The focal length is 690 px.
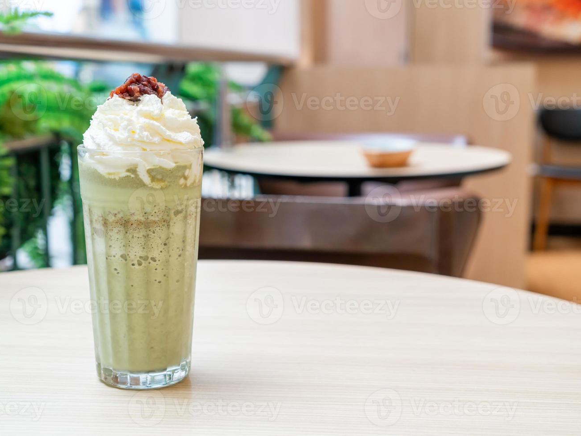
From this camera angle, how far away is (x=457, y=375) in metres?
0.63

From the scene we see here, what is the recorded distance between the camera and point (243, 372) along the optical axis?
634mm

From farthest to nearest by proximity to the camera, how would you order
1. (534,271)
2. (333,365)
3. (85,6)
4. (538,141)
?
(538,141) → (534,271) → (85,6) → (333,365)

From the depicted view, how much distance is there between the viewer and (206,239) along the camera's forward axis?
1487mm

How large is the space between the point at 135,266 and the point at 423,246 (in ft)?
3.09

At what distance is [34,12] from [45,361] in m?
0.93

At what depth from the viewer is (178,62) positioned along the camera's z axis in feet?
7.40

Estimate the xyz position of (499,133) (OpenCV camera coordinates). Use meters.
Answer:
(1.11, -0.45, 3.65)

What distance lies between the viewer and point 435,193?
242 centimetres

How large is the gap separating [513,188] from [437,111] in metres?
0.59

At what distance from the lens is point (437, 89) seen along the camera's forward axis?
145 inches

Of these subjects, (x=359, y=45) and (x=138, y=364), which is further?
(x=359, y=45)

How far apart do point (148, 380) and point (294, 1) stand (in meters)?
3.47

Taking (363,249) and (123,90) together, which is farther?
(363,249)

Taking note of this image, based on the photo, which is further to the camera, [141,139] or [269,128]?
[269,128]

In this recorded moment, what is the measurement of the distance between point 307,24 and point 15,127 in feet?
8.24

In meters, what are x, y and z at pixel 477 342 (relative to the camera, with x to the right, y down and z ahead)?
(0.19, 0.13, 0.71)

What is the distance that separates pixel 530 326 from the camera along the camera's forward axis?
2.52ft

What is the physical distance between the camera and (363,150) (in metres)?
2.13

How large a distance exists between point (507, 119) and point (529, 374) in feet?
10.5

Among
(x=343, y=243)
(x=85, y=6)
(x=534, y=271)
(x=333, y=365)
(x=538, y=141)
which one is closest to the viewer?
(x=333, y=365)

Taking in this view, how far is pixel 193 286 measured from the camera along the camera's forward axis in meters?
0.64

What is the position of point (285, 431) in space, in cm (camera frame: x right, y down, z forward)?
(0, 16, 52)
